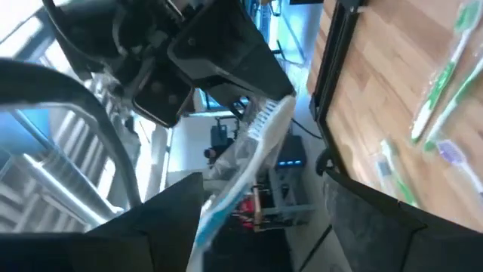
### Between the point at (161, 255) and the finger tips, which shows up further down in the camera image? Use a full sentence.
In the camera image, the point at (161, 255) appears further down.

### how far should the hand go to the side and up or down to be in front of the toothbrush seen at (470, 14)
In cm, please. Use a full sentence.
To line the gripper up with the toothbrush seen at (470, 14), it should move 22.3 centimeters right and 9.0 centimeters up.

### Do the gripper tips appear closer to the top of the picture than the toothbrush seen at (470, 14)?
No.

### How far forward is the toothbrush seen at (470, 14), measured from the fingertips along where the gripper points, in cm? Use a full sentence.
Only counting the approach direction, the toothbrush seen at (470, 14) is forward of the fingertip plane by 18.2 centimeters.

